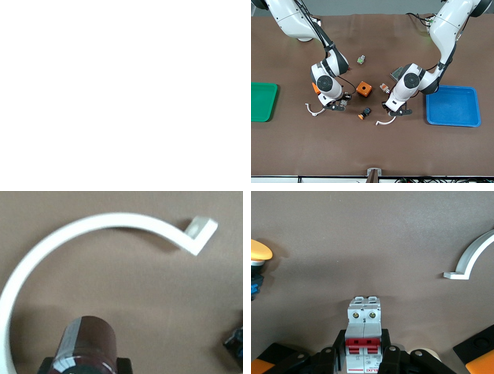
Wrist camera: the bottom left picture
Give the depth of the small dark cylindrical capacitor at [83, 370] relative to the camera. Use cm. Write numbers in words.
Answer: Twelve centimetres
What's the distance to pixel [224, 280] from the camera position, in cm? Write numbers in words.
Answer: Twenty-three centimetres
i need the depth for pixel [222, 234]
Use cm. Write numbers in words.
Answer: Twenty-three centimetres
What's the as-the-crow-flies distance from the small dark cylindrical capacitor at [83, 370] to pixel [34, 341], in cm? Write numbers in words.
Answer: Nine centimetres
